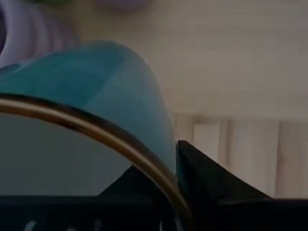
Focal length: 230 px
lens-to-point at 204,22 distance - 9.4 inches
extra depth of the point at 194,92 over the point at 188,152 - 6.0 inches
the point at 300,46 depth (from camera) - 8.9 inches
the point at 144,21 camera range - 9.7 inches
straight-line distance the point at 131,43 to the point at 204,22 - 3.1 inches
